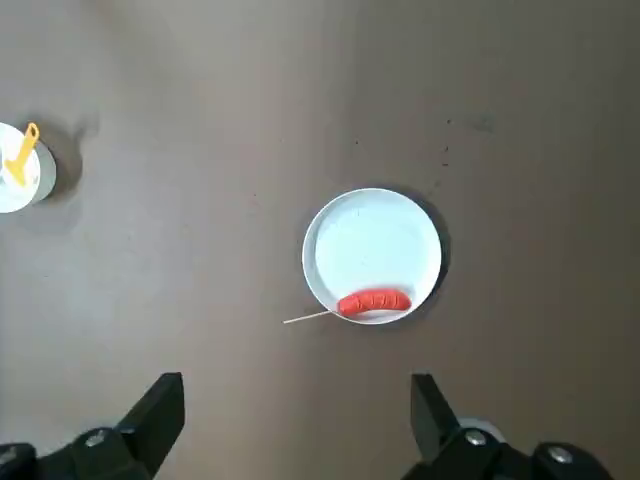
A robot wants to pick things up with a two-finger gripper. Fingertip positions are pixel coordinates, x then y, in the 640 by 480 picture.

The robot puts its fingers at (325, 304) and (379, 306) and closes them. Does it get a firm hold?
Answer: No

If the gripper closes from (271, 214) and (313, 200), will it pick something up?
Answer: No

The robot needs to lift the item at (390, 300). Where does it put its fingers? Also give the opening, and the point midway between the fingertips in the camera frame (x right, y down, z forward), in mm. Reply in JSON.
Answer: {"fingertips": [[354, 326], [385, 280]], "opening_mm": 78, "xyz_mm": [67, 86, 534]}

